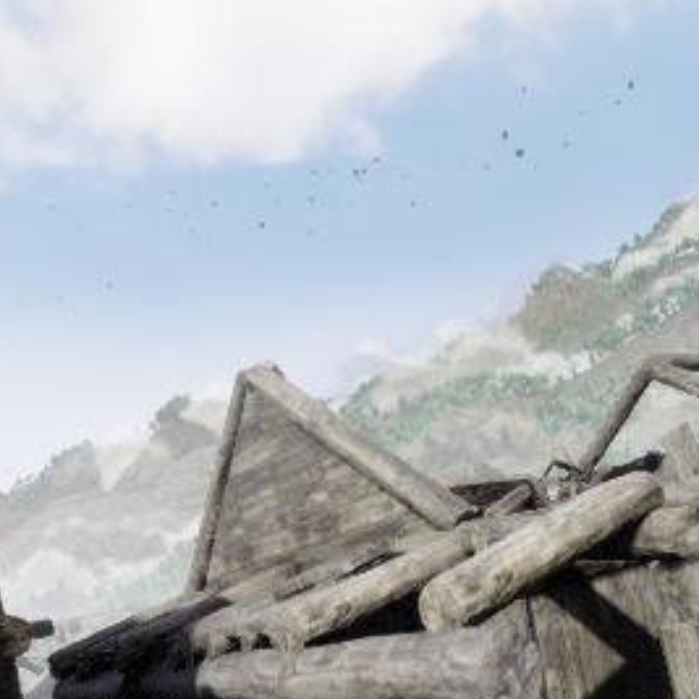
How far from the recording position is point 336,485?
10.9m

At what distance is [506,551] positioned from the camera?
19.1ft

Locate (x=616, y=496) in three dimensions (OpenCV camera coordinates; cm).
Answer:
(221, 123, 656)

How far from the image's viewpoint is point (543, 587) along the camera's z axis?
8252 mm

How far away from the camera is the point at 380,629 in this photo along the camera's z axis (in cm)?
959

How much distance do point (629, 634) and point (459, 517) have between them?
93.4 inches

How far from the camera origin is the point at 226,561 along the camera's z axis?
47.1 feet

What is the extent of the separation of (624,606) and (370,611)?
3.10 m

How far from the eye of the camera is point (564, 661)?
26.5 feet

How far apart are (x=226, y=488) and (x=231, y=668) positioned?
601 centimetres

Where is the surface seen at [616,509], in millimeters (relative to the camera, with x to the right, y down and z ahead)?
(2196, 1323, 6490)

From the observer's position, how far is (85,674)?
41.4 feet

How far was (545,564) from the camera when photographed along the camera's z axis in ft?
19.3

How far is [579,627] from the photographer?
27.5 feet

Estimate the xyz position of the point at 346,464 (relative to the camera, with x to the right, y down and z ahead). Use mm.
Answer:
(19, 1540, 10656)
